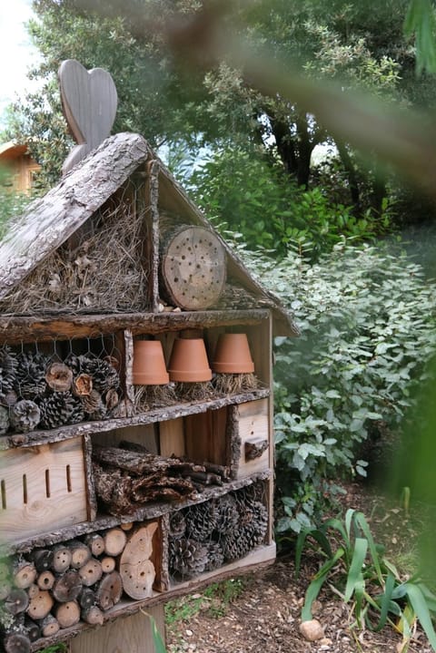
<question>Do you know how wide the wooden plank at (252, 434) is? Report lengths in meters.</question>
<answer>0.089 meters</answer>
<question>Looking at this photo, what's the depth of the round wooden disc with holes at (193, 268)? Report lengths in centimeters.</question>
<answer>210.1 centimeters</answer>
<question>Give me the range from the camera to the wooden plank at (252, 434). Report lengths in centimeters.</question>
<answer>229.5 centimeters</answer>
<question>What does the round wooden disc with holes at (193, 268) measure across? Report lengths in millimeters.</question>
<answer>186 millimeters</answer>
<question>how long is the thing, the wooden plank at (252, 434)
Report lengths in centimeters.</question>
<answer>18.2 centimeters</answer>
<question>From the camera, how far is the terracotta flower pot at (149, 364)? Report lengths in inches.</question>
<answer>82.9 inches</answer>
